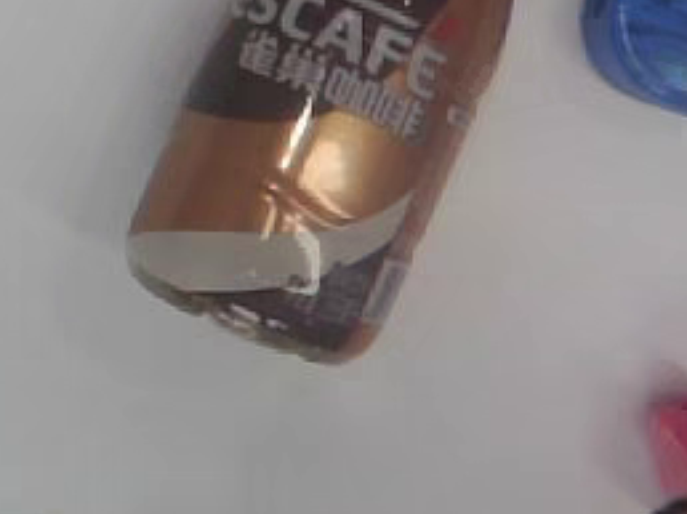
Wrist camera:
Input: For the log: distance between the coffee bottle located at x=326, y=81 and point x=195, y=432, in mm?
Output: Close to 104 mm.
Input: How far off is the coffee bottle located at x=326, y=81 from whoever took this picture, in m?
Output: 0.247 m from the camera.
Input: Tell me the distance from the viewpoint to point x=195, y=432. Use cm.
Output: Maybe 31.2 cm.
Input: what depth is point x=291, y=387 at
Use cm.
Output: About 31.3 cm from the camera.
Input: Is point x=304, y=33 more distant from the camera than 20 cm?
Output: yes
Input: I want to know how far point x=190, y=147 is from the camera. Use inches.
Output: 10.2 in from the camera.
